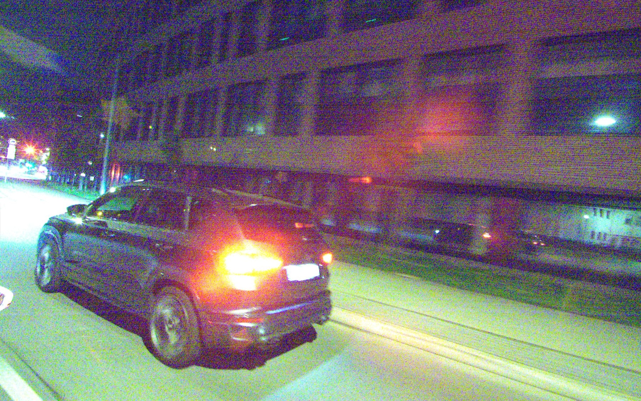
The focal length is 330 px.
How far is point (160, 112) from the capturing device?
2421 cm

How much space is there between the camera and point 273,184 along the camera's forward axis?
2056 cm

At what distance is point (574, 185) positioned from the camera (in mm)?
9393

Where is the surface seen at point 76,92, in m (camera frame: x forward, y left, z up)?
(57.80, 43.10, 19.83)

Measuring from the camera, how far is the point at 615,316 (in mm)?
6537

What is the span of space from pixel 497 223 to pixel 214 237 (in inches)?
461

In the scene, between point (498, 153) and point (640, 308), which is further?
point (498, 153)

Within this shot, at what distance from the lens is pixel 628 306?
7.12m

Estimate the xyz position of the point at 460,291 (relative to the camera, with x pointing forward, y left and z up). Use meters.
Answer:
(7.09, -2.99, -1.70)

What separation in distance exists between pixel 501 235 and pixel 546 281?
3076 millimetres

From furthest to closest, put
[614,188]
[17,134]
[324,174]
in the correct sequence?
[17,134], [324,174], [614,188]

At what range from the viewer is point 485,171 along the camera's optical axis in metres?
10.6

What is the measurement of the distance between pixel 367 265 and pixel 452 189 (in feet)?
19.6

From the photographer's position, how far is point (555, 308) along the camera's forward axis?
6832 millimetres

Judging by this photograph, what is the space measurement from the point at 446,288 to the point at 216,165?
54.2 ft

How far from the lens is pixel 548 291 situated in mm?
7955

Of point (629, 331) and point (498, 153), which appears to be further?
point (498, 153)

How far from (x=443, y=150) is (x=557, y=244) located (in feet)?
30.7

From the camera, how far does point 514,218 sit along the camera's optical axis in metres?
11.8

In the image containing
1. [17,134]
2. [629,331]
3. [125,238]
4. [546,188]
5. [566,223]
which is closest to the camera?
[125,238]

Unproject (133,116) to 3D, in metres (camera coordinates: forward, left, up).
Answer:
(27.65, 15.82, 7.47)

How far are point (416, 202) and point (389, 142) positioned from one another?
21.8ft

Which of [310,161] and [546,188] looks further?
[310,161]
